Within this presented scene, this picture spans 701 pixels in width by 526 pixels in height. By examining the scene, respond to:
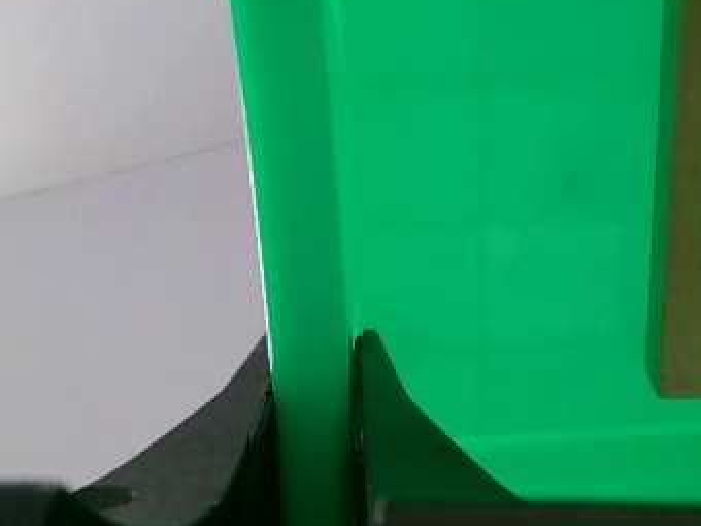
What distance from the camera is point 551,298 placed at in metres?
0.190

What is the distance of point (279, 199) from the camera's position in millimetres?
91

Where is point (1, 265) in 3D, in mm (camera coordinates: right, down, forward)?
(-328, 2, 759)

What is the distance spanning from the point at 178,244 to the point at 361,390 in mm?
690

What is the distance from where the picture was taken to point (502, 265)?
0.187 meters

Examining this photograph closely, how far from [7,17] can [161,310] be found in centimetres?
28.1

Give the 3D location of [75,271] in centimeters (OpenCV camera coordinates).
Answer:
(-25.8, 0.7, 76.0)

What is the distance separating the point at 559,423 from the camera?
0.202 m

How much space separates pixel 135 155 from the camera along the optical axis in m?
0.798

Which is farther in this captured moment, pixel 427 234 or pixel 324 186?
pixel 427 234

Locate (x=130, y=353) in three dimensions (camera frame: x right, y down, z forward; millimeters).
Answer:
(-196, 81, 726)

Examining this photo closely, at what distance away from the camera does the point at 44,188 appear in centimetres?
80.0

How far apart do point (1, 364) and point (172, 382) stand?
0.151 m

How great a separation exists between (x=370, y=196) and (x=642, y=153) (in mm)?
61

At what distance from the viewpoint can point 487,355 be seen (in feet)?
0.637

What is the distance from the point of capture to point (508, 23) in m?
0.166

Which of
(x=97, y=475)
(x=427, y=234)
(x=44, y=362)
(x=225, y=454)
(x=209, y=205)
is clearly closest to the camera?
(x=225, y=454)

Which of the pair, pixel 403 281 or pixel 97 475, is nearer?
pixel 403 281

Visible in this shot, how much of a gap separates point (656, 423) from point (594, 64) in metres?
0.092

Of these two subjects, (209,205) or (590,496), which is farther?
(209,205)

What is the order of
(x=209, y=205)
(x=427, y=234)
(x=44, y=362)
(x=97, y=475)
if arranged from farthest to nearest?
(x=209, y=205) > (x=44, y=362) > (x=97, y=475) > (x=427, y=234)

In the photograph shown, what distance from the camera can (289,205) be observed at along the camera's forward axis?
0.091m

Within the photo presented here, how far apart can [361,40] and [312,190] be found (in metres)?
0.083
